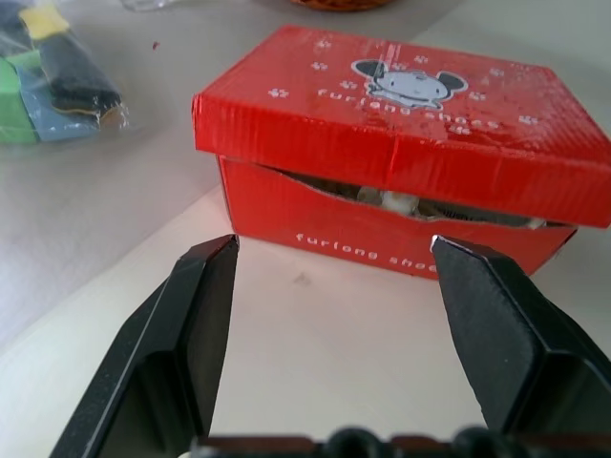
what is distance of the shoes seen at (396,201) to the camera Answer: Approx. 19.6 cm
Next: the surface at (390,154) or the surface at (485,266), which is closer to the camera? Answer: The surface at (485,266)
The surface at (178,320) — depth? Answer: Approx. 6.5 cm
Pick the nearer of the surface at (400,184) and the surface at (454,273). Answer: The surface at (454,273)
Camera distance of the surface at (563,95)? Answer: Approx. 21.6 cm
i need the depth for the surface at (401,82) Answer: Approx. 21.1 cm
